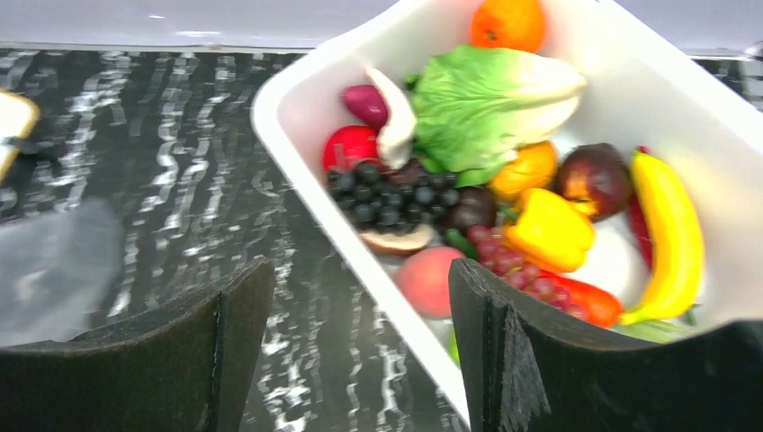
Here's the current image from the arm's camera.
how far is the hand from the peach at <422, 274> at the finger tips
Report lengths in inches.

8.6 inches

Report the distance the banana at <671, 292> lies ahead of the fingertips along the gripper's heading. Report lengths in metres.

0.085 metres

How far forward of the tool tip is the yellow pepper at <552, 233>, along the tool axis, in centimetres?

13.7 centimetres

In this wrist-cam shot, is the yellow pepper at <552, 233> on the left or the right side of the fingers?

right

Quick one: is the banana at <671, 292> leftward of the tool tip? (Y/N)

N

